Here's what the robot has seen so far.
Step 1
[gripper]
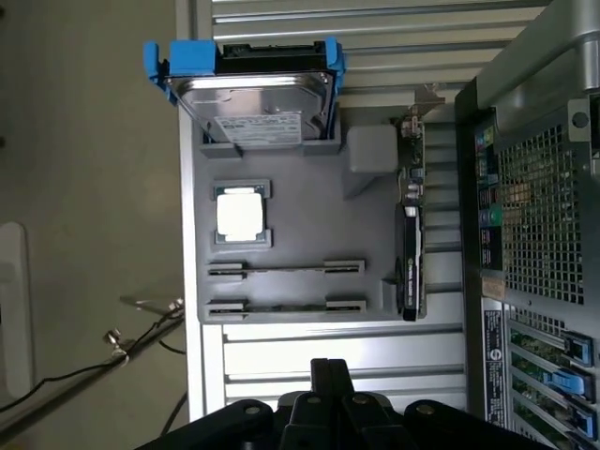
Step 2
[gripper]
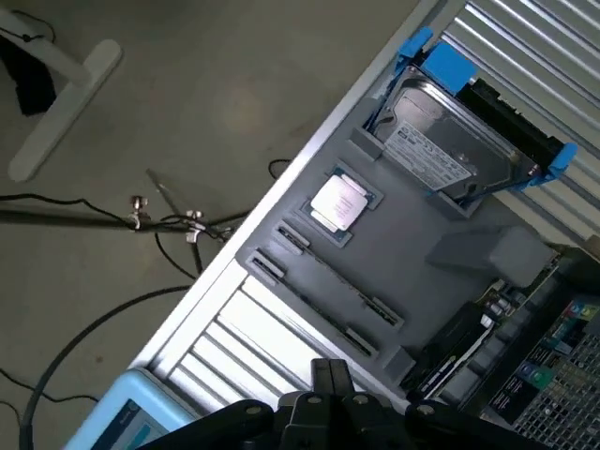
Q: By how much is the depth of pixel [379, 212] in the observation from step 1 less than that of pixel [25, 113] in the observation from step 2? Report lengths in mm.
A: 907 millimetres.
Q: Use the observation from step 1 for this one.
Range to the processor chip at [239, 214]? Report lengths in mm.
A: 344 millimetres.
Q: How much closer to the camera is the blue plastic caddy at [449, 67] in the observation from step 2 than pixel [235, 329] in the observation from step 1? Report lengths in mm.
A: 160 millimetres.
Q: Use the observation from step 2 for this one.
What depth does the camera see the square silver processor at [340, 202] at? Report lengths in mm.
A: 341 millimetres.
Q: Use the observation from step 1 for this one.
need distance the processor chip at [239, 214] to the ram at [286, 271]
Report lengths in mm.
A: 69 millimetres.
